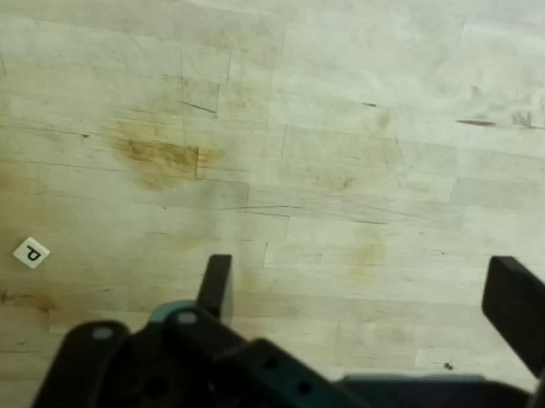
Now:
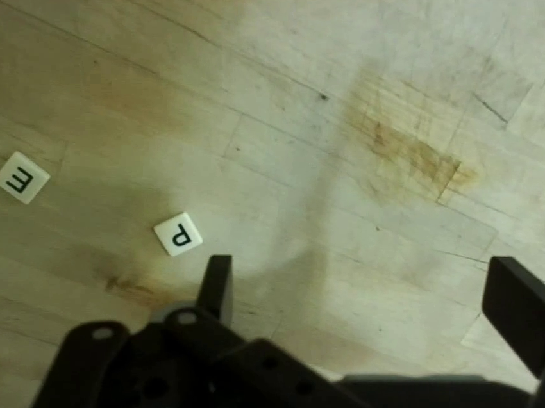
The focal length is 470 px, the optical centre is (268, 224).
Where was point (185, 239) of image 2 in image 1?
[36, 254]
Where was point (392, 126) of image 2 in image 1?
[140, 139]
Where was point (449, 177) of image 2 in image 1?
[195, 159]
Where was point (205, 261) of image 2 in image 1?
[58, 264]
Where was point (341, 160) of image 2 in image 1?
[117, 171]
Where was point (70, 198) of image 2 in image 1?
out of view
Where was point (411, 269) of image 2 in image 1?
[202, 227]
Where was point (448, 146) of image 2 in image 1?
[184, 140]
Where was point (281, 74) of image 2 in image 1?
[51, 130]
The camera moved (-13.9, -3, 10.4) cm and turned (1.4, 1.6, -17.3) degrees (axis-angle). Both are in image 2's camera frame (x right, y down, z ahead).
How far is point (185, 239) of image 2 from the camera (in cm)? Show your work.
Same point in image 1: (36, 254)
Lens distortion: small
With the camera's turn undone = (36, 254) rotated by (-1.4, -1.6, 17.3) degrees = (19, 192)
Parallax in x = 19 - 185 = -166 px
Pixels from centre = 19 - 268 = -249 px
Depth = (focal length * move right - pixels from centre * move ahead) / parallax = (470 * (-13.9) - (-249) * 10.4) / (-166) = (-6533 - (-2589.6)) / (-166) = -3943.4 / (-166) = 23.8 cm
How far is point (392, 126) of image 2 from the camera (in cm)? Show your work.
Same point in image 1: (140, 139)
Lens distortion: small
With the camera's turn undone = (140, 139) rotated by (-1.4, -1.6, 17.3) degrees = (156, 114)
Parallax in x = 156 - 392 = -236 px
Pixels from centre = 156 - 268 = -112 px
Depth = (focal length * move right - pixels from centre * move ahead) / parallax = (470 * (-13.9) - (-112) * 10.4) / (-236) = (-6533 - (-1164.8)) / (-236) = -5368.2 / (-236) = 22.7 cm
